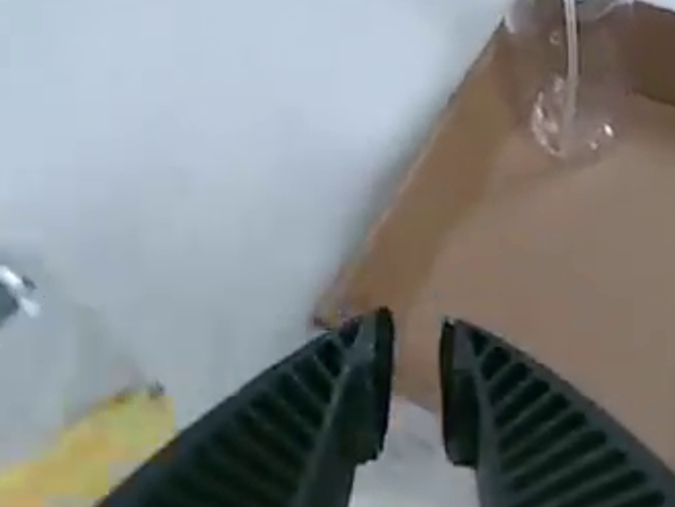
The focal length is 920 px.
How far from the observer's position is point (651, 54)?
35.9 cm

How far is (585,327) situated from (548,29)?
0.369 ft

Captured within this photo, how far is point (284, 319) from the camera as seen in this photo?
1.227ft

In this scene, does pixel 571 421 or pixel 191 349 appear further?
pixel 191 349

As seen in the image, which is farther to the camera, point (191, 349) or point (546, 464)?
point (191, 349)

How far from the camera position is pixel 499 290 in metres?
0.359

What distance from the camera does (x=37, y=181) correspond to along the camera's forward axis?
44.9 centimetres

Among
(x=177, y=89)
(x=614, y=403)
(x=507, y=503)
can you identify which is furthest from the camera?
(x=177, y=89)

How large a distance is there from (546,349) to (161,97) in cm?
22.8

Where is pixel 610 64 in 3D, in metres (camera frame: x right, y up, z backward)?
(0.099, 0.069, -0.325)

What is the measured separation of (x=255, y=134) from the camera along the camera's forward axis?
0.435 meters

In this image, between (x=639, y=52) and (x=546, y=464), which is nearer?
(x=546, y=464)

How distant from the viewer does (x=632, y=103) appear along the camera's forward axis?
383 mm

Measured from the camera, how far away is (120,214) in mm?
425

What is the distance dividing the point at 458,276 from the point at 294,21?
176mm

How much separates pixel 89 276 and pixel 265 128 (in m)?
0.101

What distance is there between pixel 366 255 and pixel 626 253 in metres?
0.104

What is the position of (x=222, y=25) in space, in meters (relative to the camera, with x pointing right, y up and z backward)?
(-0.058, 0.116, -0.475)

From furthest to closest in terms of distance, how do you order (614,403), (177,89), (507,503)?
(177,89) > (614,403) > (507,503)

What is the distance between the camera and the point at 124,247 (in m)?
0.416

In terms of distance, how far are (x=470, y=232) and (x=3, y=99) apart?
256 mm

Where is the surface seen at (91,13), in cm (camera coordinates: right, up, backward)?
(-12.8, 12.6, -50.1)

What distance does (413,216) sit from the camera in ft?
1.118
